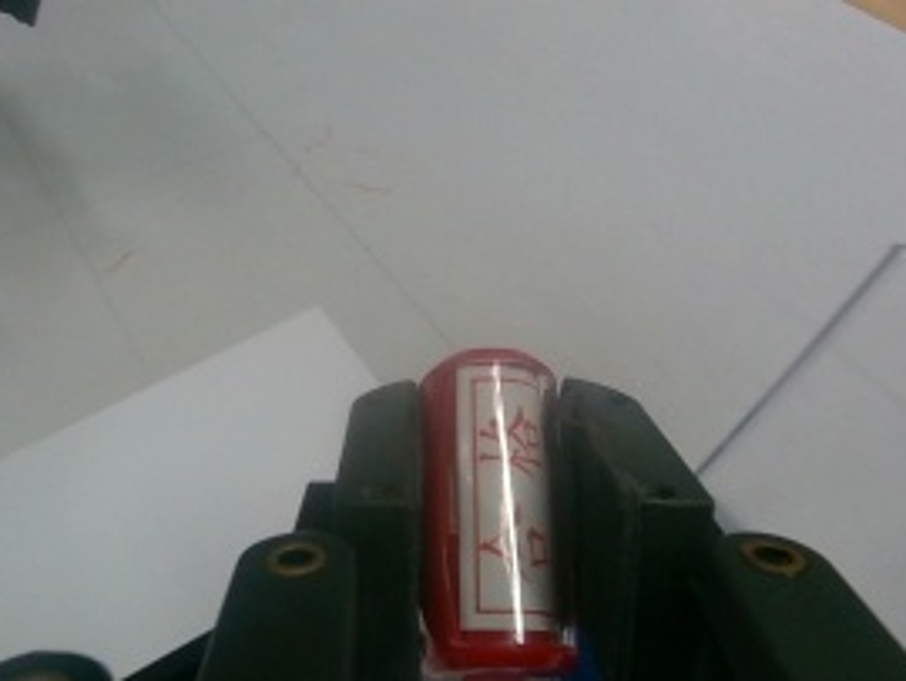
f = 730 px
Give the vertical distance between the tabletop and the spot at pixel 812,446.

0.0 cm

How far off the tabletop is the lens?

19.8 cm

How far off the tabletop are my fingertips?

10.1 cm

